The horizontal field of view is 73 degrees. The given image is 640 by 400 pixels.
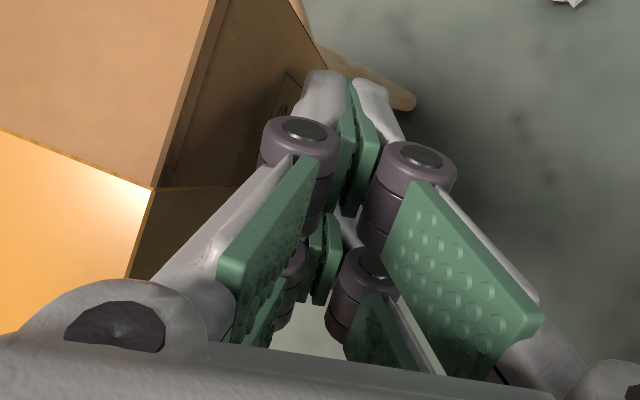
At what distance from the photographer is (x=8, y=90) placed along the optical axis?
9.2 cm

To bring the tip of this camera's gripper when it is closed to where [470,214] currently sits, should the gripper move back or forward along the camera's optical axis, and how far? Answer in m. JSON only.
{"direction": "forward", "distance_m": 0.506}

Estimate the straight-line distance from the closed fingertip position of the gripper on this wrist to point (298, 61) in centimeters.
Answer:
4.5

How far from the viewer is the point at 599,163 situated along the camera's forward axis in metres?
0.603

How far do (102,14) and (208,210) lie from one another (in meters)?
0.053

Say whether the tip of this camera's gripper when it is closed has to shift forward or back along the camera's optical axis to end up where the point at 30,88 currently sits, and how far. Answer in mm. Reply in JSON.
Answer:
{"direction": "back", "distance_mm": 38}

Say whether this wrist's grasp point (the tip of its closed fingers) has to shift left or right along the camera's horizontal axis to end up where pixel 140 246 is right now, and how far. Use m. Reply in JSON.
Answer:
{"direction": "left", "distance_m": 0.040}

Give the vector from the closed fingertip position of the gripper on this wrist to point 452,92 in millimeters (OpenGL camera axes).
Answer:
(191, 149, -500)

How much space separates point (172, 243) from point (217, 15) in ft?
0.173

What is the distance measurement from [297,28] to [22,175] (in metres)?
0.086

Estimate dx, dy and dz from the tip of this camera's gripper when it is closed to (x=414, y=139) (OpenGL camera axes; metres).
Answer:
(0.138, 0.082, -0.513)

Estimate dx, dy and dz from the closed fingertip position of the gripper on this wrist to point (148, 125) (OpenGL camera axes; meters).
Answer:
(-0.037, 0.007, 0.042)

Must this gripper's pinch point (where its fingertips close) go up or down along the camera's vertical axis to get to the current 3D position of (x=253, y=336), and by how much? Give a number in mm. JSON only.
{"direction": "down", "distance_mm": 33}

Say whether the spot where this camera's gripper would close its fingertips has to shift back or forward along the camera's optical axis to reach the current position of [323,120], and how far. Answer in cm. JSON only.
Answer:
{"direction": "back", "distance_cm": 3.4}

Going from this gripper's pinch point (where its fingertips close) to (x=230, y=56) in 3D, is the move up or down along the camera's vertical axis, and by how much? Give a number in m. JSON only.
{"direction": "up", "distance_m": 0.025}

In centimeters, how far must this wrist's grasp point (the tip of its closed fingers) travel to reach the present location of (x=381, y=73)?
55.3

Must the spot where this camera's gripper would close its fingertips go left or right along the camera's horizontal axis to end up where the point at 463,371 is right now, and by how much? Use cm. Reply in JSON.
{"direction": "right", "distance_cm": 1.9}

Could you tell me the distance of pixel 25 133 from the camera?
0.300 feet

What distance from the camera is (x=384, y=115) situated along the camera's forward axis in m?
0.106

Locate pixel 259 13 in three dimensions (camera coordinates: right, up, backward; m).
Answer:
(-0.015, 0.045, -0.105)
